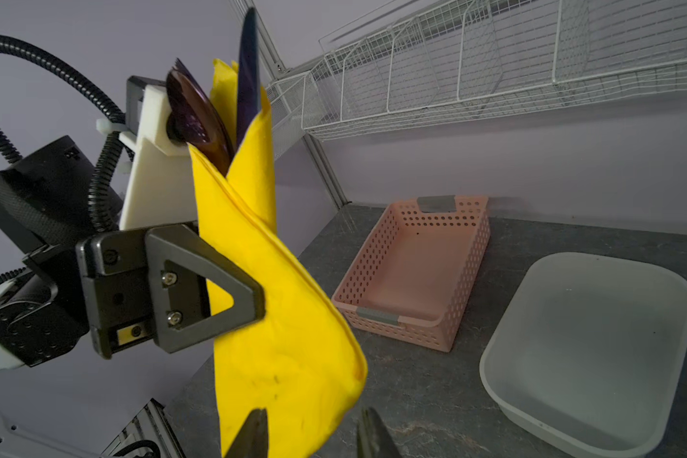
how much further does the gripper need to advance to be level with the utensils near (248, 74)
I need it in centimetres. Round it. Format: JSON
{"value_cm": 10}
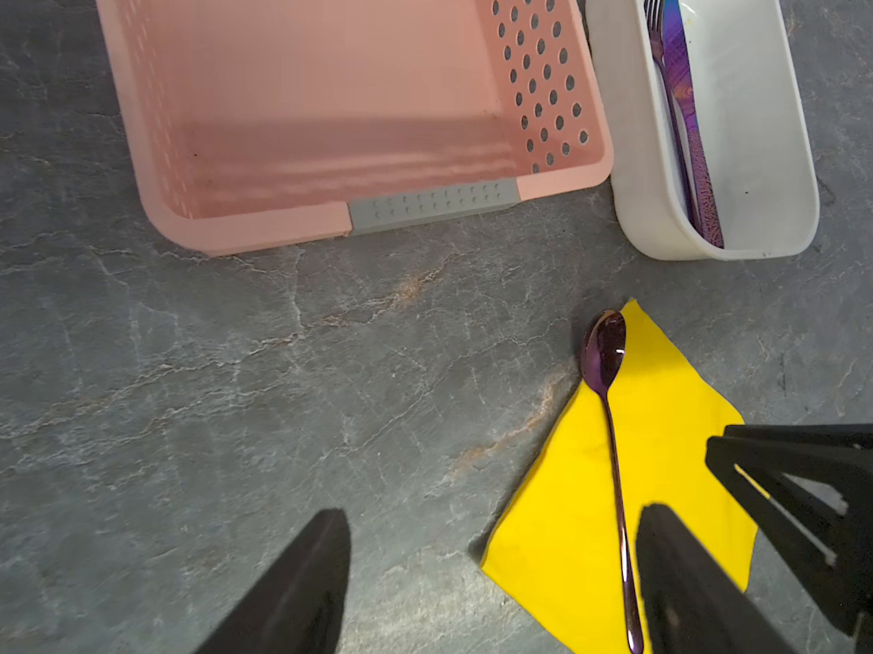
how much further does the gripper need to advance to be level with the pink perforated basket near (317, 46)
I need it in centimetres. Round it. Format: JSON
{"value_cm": 24}
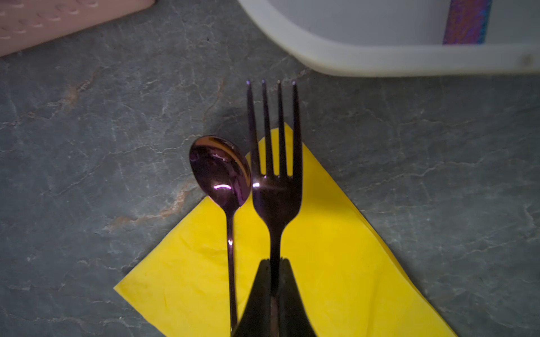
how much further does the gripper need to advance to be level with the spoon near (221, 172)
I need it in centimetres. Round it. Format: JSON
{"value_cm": 4}
